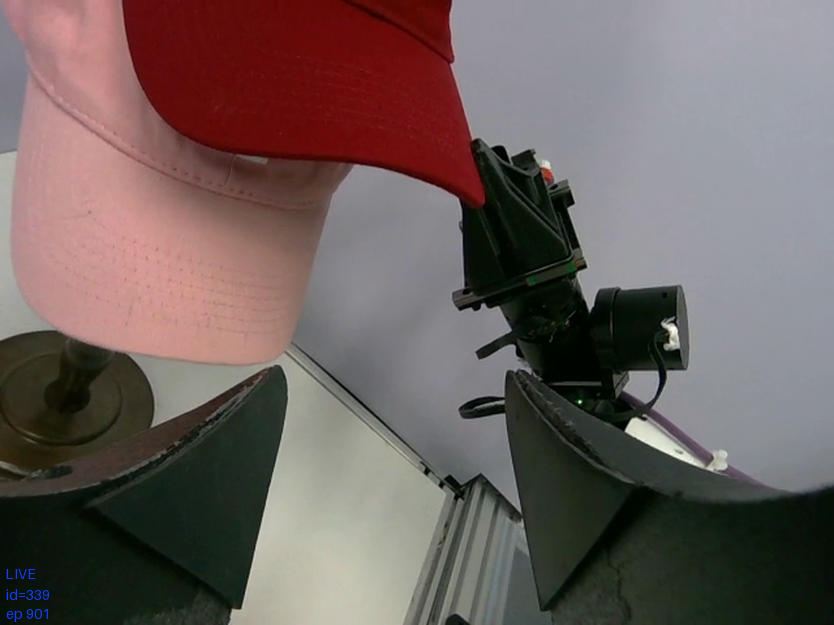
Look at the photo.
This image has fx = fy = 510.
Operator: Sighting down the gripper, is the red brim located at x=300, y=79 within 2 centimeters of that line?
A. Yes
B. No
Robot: B
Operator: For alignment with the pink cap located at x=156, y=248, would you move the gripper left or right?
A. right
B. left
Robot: B
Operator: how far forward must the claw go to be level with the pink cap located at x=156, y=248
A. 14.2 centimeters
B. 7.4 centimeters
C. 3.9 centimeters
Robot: B
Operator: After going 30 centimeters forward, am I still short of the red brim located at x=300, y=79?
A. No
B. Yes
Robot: A
